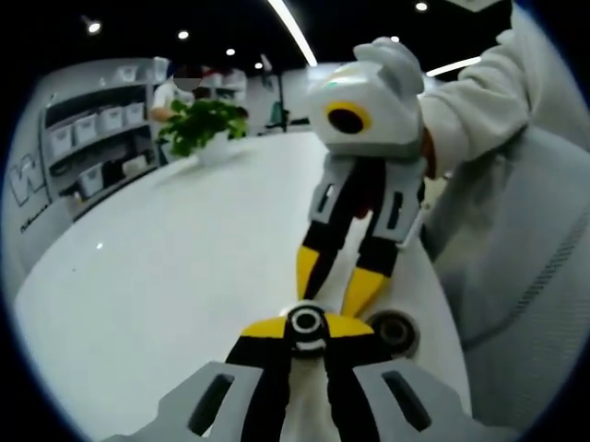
If you measured from the camera, would the spot at pixel (350, 284) or the spot at pixel (194, 164) be closer?
Answer:
The spot at pixel (350, 284).
The spot at pixel (198, 267) nearer to the lens than the spot at pixel (197, 355)?
Answer:
Nope.
For the log: distance between the spot at pixel (229, 288) and the spot at pixel (194, 164)?
Answer:
86.0cm.
I'm trying to figure out if the spot at pixel (159, 237) or the spot at pixel (229, 288) is closer to the camera. Which?
Answer:
The spot at pixel (229, 288).
Compute the norm of the vector from the spot at pixel (197, 355) to the spot at pixel (265, 102).
Answer:
530.7cm.
What's the camera's distance to the spot at pixel (265, 102)?
Answer:
423.0cm.
